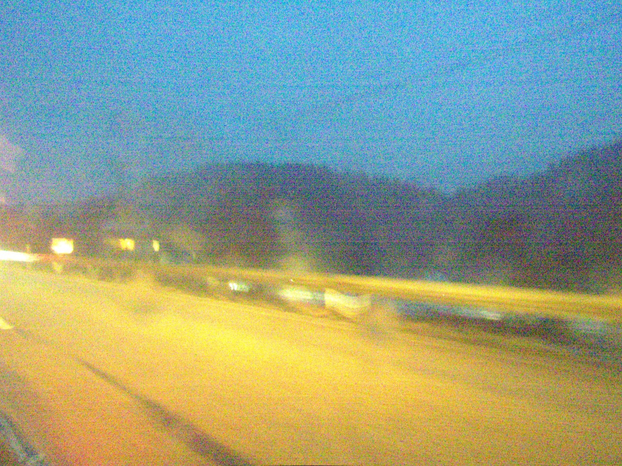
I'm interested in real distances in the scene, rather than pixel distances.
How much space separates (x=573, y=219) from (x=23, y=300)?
83.1ft

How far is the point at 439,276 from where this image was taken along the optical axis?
6286mm

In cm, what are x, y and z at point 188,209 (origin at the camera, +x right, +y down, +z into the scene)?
(-133, -25, 422)

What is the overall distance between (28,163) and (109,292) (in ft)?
33.5

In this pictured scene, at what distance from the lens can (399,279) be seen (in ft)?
22.0

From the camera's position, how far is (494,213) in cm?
2028

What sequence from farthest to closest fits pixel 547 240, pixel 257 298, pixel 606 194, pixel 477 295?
pixel 257 298, pixel 547 240, pixel 606 194, pixel 477 295

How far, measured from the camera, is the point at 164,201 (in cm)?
330

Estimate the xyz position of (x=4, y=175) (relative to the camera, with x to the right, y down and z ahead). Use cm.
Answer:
(-275, -50, 349)

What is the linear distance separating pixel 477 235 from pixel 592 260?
5.92 meters

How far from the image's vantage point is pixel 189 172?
3072 millimetres

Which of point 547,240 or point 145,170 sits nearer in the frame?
point 145,170

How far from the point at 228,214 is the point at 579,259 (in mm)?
27369

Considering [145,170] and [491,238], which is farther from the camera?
[491,238]

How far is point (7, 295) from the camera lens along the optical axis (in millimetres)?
10530

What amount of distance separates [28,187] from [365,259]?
130 feet

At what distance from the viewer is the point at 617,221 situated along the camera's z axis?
1918 centimetres

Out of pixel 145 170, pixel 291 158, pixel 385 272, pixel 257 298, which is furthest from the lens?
pixel 257 298

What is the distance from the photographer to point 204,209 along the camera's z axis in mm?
35433

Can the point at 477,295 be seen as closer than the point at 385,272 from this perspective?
Yes

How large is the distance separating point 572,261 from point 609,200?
138 inches

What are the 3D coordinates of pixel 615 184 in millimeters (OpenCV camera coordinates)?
(16713, -2603, 21253)

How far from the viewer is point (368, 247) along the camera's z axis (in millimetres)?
52058
